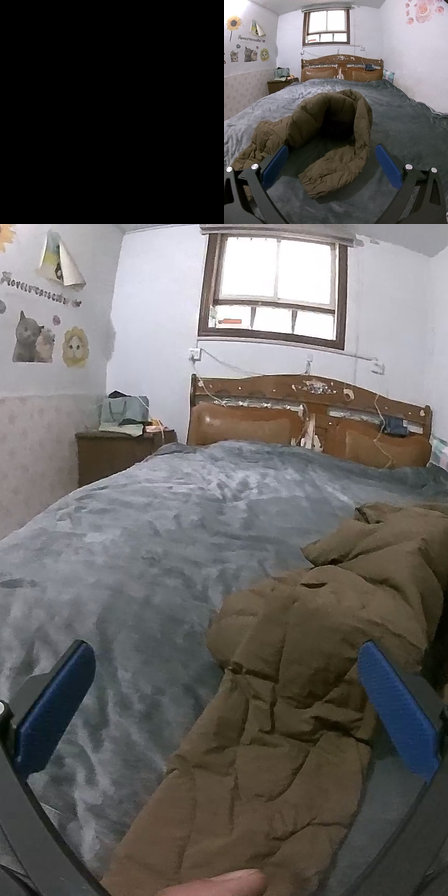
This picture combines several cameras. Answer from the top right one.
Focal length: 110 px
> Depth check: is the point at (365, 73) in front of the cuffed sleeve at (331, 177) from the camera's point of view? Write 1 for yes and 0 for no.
0
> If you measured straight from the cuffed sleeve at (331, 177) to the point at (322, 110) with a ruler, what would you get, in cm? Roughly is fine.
21 cm
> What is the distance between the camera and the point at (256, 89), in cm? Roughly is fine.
157 cm
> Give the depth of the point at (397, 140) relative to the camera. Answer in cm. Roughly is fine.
44 cm
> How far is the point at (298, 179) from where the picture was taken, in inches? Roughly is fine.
11 in
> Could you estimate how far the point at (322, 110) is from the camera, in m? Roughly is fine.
0.36 m
